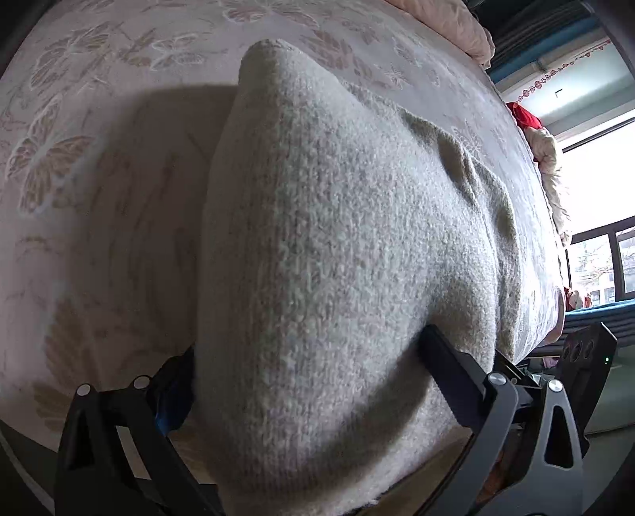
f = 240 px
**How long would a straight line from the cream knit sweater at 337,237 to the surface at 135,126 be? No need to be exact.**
about 6 inches

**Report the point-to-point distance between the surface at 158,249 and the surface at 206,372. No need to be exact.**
about 3 inches

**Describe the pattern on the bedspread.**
It has butterflies and faint plant-like designs on a pale pinkish background.

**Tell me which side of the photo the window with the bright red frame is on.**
Right side, but its frame is dark, not red

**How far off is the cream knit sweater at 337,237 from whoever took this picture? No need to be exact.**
about 3 inches

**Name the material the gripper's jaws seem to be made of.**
Black plastic

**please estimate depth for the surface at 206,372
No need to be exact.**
about 3 inches

